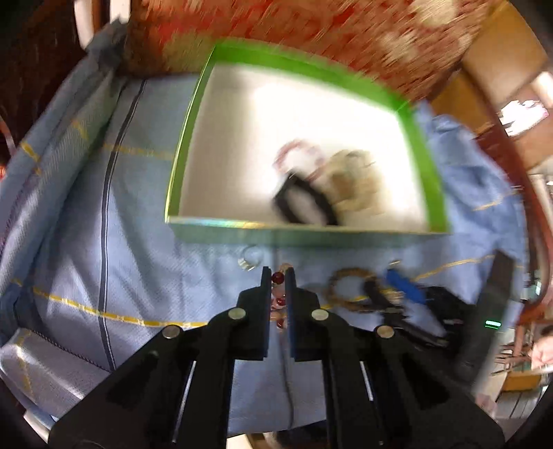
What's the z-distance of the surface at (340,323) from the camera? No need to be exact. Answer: That's 7 centimetres.
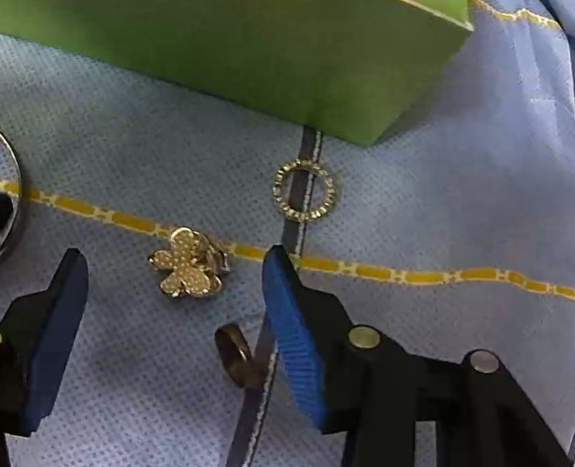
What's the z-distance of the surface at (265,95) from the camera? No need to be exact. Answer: That's 14 centimetres.
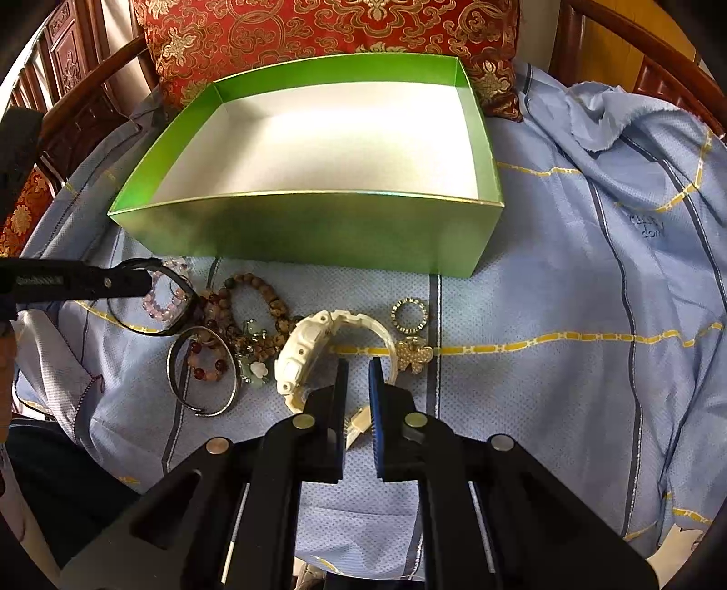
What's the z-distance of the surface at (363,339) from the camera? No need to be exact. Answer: That's 17 centimetres.
